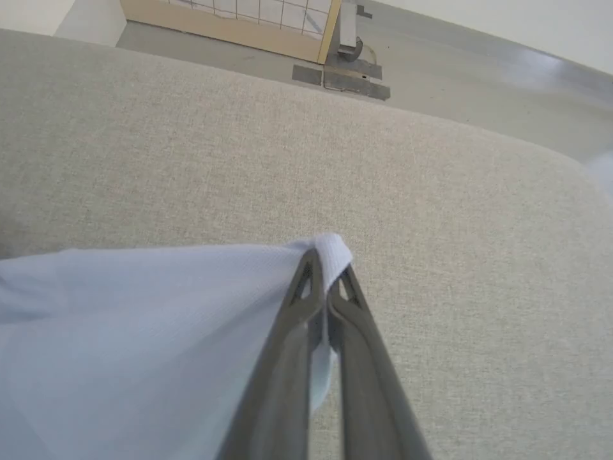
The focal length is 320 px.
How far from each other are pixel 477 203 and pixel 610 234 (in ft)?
0.538

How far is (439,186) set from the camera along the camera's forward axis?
27.1cm

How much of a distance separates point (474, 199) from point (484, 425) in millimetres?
175

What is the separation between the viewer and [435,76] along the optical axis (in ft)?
2.900

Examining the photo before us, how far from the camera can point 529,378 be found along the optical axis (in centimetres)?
22.3

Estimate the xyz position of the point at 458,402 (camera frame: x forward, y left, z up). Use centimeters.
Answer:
(20.4, -10.0, -11.4)

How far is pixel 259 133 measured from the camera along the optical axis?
25.5cm

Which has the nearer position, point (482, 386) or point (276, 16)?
point (482, 386)

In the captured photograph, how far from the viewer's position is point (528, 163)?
31.6 centimetres

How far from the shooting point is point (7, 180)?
0.657 ft

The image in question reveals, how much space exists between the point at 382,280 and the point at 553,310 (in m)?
0.154

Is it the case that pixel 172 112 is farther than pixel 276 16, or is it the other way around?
pixel 276 16

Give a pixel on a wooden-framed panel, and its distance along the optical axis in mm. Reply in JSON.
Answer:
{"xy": [236, 26], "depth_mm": 731}

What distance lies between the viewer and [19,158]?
0.208m

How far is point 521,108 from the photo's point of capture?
90.8 cm

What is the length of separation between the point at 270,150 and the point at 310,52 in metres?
0.645

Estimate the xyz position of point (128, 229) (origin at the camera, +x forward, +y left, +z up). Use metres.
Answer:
(0.203, 0.114, 0.000)

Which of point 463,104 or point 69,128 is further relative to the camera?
point 463,104
